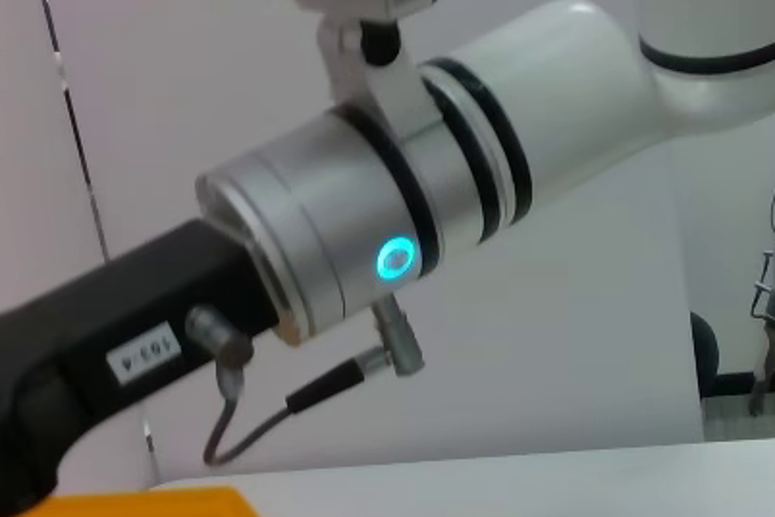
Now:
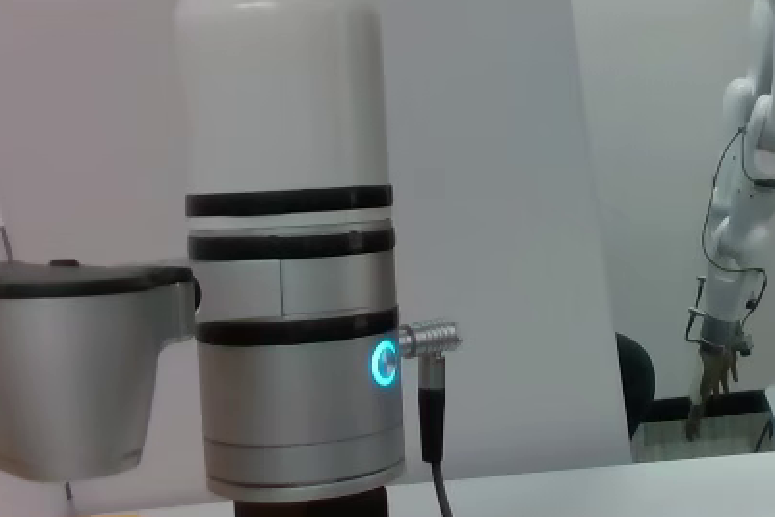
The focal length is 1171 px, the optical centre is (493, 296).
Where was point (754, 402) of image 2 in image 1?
out of view
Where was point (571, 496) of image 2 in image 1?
[641, 473]
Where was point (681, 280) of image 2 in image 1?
[747, 255]
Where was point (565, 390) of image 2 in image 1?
[636, 368]
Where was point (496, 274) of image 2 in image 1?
[569, 253]
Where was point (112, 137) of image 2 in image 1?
[197, 114]
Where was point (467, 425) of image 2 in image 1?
[538, 400]
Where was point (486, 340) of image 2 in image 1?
[558, 317]
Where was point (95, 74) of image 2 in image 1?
[181, 52]
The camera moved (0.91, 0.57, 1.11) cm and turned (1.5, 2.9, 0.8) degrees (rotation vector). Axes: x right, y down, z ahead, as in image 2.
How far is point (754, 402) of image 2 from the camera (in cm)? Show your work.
In image 1: out of view, so can't triangulate
Estimated depth ≈ 273.0 cm
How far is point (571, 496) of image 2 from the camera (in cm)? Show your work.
In image 1: (641, 473)
Lens distortion: small
Corrected for the turn = (641, 473) rotated by (-1.5, -2.9, -0.8) degrees = (584, 502)
Parallax in x = 584 − 571 = 13 px
Pixels from centre = 584 − 493 = 91 px
Depth = (focal length × move right − pixels from centre × move ahead) ÷ parallax = (1171 × 0.91 − 91 × 1.11) ÷ 13 = (1065.61 − 101.01) ÷ 13 = 964.6 ÷ 13 = 74.2 cm
